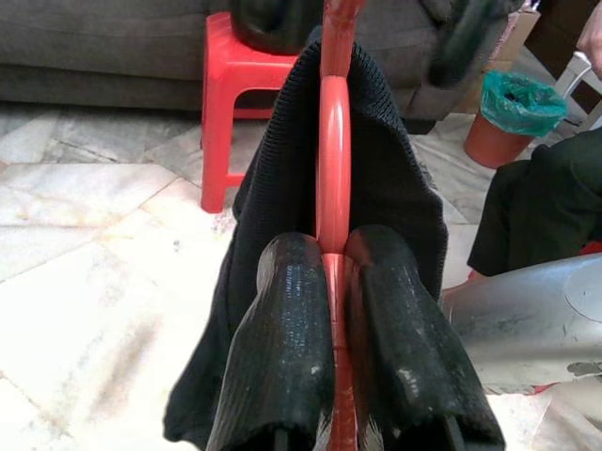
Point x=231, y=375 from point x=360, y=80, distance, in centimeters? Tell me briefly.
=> The distance of point x=231, y=375 from point x=360, y=80 is about 8.2 centimeters.
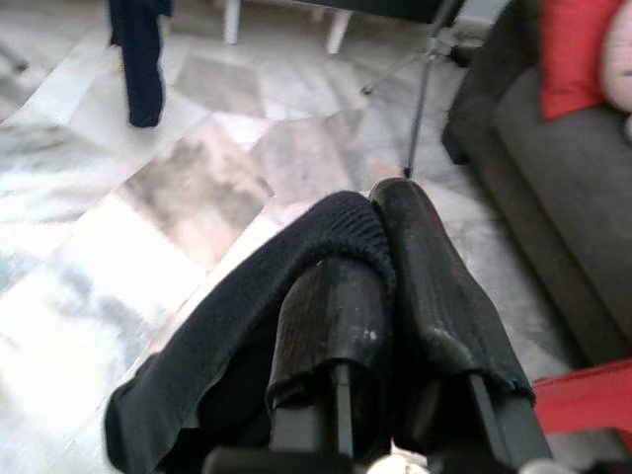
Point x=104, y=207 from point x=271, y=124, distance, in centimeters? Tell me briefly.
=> The distance of point x=104, y=207 from point x=271, y=124 is about 49.6 centimeters.
